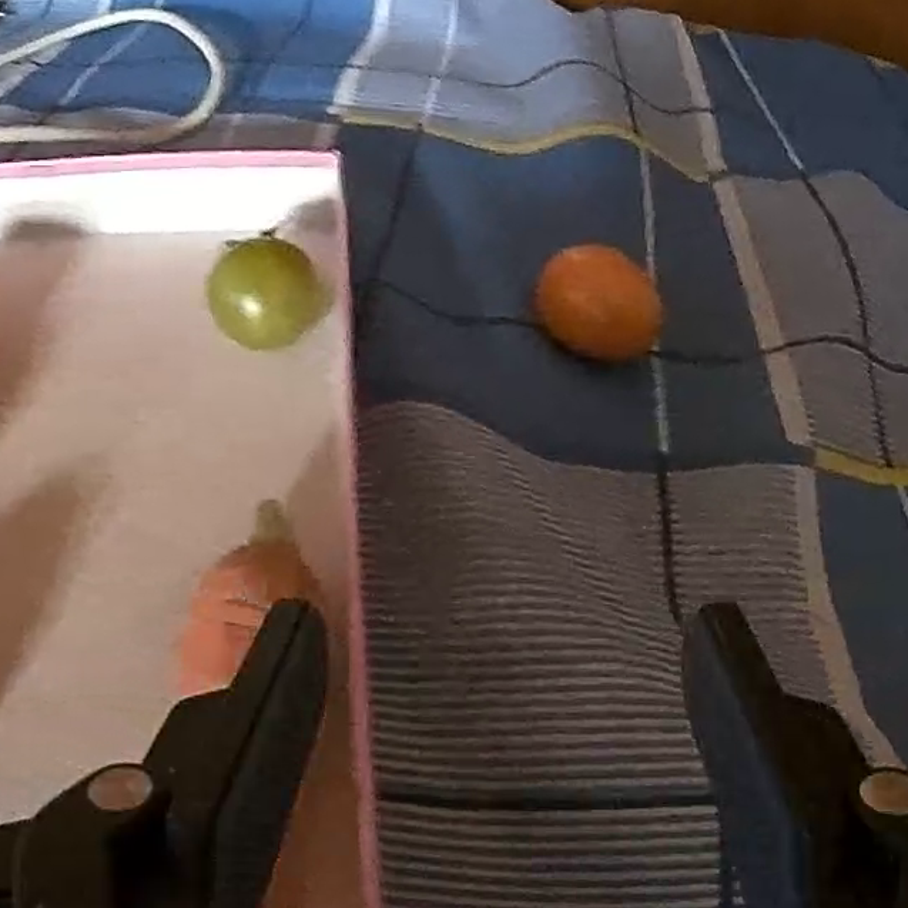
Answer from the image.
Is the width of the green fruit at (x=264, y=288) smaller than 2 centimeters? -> no
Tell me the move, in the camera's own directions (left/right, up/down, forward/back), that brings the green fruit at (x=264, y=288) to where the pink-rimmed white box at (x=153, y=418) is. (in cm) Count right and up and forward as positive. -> [-3.1, -3.6, -0.7]
